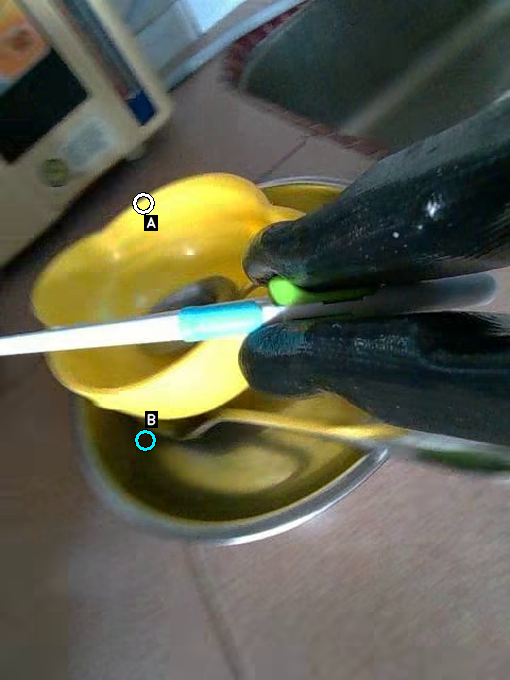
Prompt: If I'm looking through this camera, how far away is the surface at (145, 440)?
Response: 19.4 centimetres

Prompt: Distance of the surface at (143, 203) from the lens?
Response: 21.2 centimetres

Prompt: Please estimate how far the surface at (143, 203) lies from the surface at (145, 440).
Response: 11.4 centimetres

